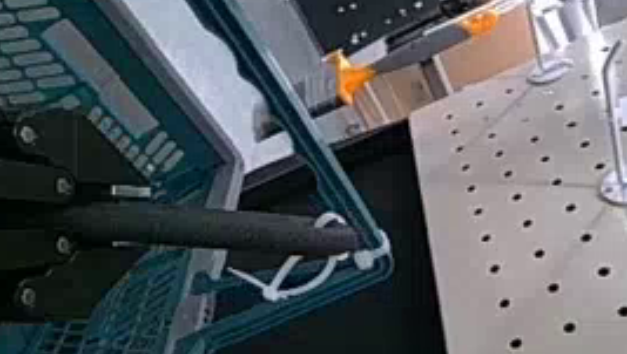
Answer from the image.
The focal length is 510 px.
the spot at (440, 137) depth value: 0.460 m
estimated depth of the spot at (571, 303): 0.265 m
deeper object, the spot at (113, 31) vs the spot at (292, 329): The spot at (292, 329)
